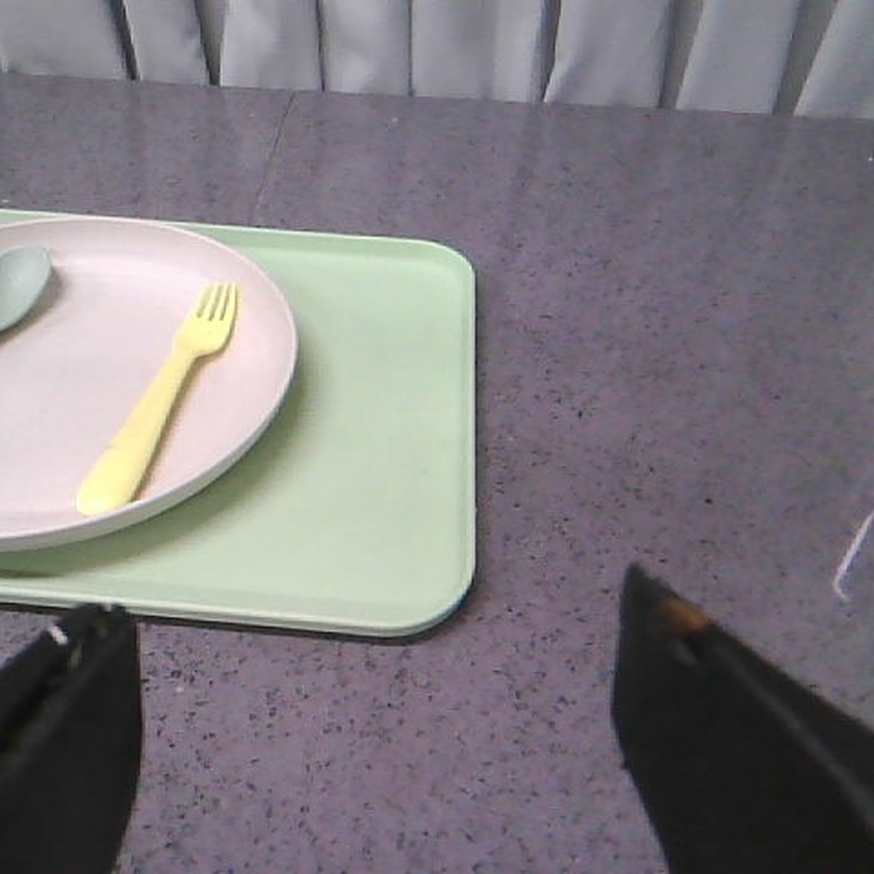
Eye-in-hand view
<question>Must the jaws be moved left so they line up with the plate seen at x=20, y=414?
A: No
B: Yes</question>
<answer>B</answer>
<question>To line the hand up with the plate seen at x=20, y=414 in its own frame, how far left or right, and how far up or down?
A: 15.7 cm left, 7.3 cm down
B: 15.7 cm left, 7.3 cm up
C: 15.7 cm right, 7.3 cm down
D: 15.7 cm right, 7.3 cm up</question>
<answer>A</answer>
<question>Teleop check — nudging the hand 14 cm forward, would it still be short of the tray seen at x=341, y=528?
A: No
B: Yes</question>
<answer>B</answer>
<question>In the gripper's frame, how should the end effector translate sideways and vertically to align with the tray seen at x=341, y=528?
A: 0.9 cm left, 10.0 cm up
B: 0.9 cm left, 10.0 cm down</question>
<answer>B</answer>
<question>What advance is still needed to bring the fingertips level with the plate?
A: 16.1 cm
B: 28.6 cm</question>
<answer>B</answer>
